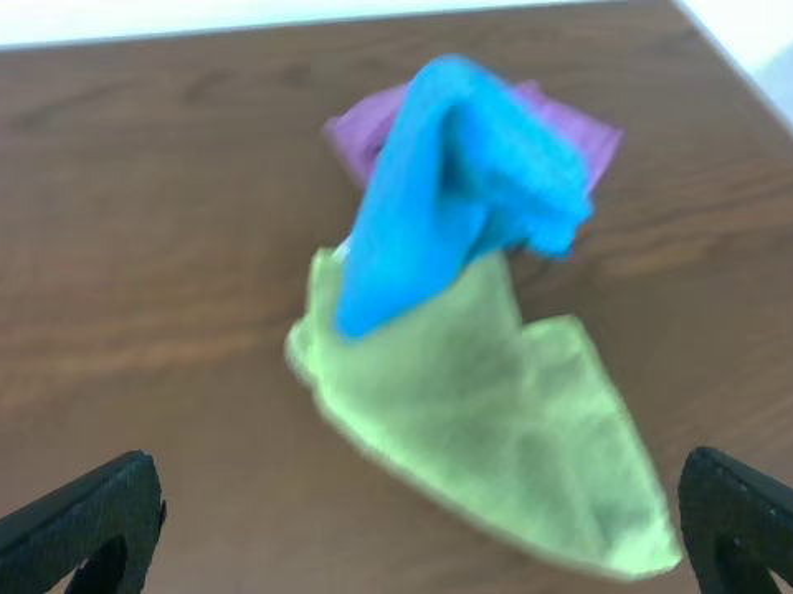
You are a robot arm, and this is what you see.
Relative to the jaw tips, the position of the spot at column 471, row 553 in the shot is lower.
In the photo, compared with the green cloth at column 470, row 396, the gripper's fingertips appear lower.
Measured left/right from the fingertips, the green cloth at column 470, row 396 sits 1.4 inches to the right.
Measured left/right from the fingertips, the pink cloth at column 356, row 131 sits 1.9 inches to the left.
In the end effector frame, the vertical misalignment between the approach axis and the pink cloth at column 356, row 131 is 0.5 inches up.
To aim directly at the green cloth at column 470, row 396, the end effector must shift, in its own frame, down.
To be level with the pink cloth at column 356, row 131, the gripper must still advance 14.9 inches.
